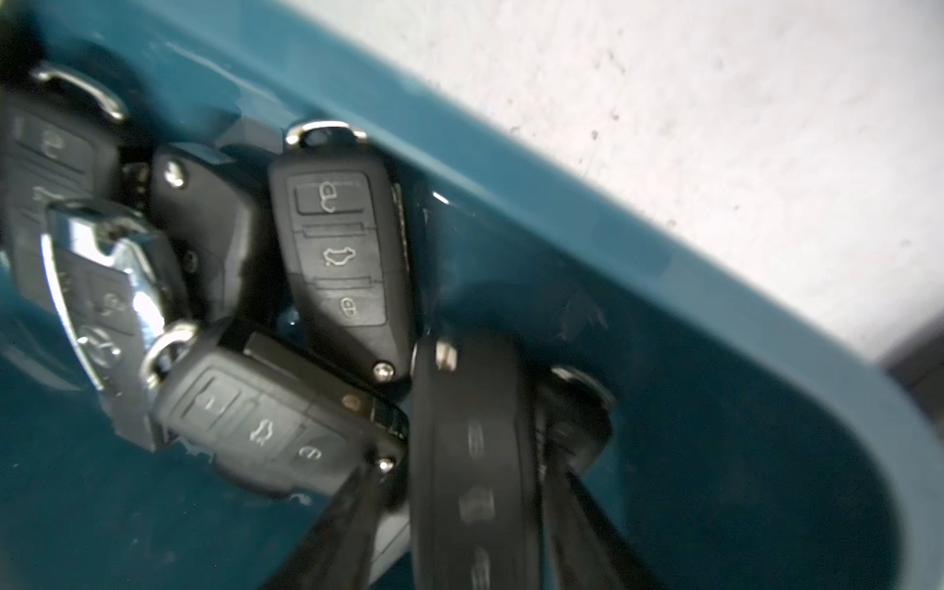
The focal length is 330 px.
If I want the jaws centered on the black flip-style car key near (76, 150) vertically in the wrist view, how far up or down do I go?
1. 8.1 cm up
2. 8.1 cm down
1. 8.1 cm up
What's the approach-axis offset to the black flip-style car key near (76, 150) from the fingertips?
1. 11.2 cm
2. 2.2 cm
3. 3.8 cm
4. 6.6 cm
2. 2.2 cm
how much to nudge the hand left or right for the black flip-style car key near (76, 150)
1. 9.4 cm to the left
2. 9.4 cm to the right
1. 9.4 cm to the left
